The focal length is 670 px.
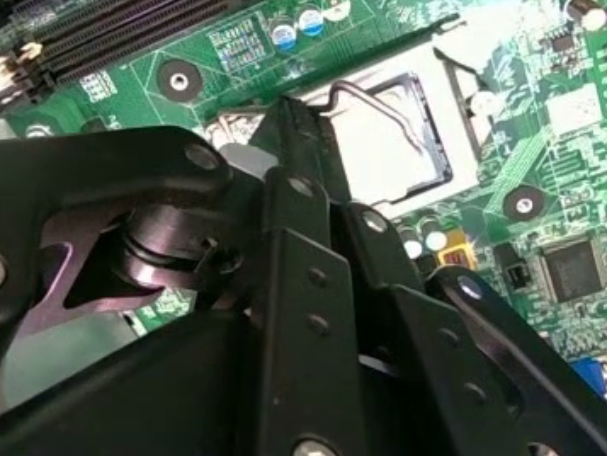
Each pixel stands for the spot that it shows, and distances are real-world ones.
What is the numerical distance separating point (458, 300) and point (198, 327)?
5.4cm

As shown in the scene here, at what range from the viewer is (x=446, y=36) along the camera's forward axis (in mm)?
176

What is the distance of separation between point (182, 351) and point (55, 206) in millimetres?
26

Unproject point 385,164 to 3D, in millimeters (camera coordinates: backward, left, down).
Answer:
(-188, -22, -18)

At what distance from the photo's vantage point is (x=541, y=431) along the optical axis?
0.105 m

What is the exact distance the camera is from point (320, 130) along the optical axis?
0.159 meters

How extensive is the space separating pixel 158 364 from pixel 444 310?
0.048 m

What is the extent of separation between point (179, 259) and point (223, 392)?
0.137 feet

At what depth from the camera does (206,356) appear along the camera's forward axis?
82mm

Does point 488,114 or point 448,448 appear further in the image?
point 488,114

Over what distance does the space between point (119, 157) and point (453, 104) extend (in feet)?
0.358

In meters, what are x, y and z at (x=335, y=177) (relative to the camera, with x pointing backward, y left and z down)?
(-0.142, -0.007, -0.011)

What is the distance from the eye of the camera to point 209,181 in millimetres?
110

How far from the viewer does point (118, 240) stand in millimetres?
113

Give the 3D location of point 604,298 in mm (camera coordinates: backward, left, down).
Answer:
(-225, -96, 22)

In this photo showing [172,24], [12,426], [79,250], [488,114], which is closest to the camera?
[12,426]

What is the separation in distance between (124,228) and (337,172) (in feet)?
0.169

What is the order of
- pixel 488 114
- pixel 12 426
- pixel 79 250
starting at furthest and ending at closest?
pixel 488 114
pixel 79 250
pixel 12 426

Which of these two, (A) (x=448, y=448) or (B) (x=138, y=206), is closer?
(A) (x=448, y=448)

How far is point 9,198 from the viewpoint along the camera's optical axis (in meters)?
0.082

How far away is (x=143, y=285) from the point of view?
117 mm

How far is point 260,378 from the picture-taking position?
0.074 metres

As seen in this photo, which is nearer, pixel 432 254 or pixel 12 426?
pixel 12 426
